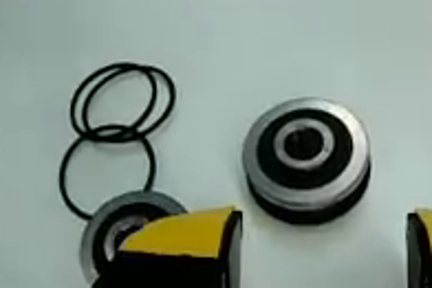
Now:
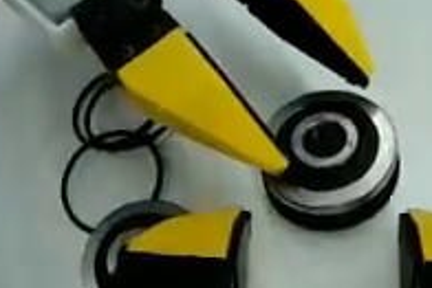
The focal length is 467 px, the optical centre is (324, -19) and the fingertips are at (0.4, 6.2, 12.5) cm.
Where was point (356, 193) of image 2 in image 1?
[331, 192]
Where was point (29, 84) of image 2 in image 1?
[27, 75]
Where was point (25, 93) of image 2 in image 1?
[23, 84]
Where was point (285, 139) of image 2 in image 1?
[268, 141]
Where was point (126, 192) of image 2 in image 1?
[121, 182]
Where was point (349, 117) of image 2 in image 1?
[326, 124]
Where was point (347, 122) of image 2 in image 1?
[324, 128]
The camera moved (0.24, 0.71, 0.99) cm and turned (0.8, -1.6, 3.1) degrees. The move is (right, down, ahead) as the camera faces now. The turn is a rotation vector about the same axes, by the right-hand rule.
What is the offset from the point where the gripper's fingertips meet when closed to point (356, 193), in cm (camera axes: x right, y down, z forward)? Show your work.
Same point in image 1: (331, 192)
Lens distortion: too large to triangulate
Depth ≈ 11.8 cm
Right of the camera ≈ 0.9 cm
Down from the camera ≈ 5.8 cm
From the fingertips = (right, down, depth) - fingertips = (0.9, 5.8, 11.8) - (0.4, 6.2, 12.5) = (0.5, -0.4, -0.7) cm
If I closed now, would that point be between the fingertips? yes
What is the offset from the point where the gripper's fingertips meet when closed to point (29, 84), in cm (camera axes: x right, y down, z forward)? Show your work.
Same point in image 1: (27, 75)
Lens distortion: large, but it mostly cancels out here
Without the rotation = (27, 75) rotated by (-0.8, 1.6, -3.1) degrees = (50, 96)
Shift in x = 50 - 29 = 21 px
Pixels from centre = 50 - 324 = -274 px
Depth = (focal length · move right - pixels from centre · move ahead) / shift = (467 · 0.24 - (-274) · 0.99) / 21 = (112.08 - (-271.26)) / 21 = 383.34 / 21 = 18.3 cm
Right of the camera ≈ -13.8 cm
Down from the camera ≈ 4.8 cm
From the fingertips = (right, down, depth) - fingertips = (-13.8, 4.8, 18.3) - (0.4, 6.2, 12.5) = (-14.2, -1.4, 5.8) cm
If I closed now, would that point be between the fingertips? no
